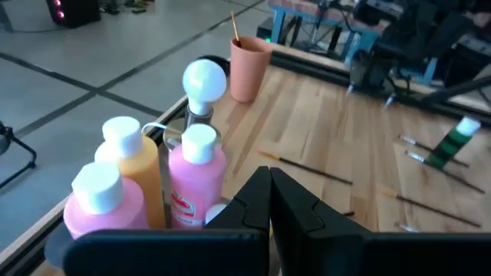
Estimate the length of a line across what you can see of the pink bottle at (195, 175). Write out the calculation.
Actual size ≈ 4.5 cm
Opposite edges: (170, 175), (224, 175)
Apparent size = 224 - 170 = 54 px
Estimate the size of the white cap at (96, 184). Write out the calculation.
Actual size ≈ 3.4 cm
Opposite edges: (92, 162), (103, 213)
Apparent size = √((103 - 92)² + (213 - 162)²) = 52 px
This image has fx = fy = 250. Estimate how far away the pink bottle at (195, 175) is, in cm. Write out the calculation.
Distance = focal length × actual size / apparent size = 250 × 4.5 / 54 = 20.8 cm
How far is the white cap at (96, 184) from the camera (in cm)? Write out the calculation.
Distance = focal length × actual size / apparent size = 250 × 3.4 / 52 = 16.3 cm
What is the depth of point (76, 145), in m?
1.487
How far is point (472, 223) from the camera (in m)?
0.388
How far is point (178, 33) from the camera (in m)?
3.177
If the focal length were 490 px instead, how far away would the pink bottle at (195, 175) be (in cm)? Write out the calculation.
Distance = focal length × actual size / apparent size = 490 × 4.5 / 54 = 40.8 cm
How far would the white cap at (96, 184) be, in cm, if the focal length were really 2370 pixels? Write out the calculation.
Distance = focal length × actual size / apparent size = 2370 × 3.4 / 52 = 155.0 cm
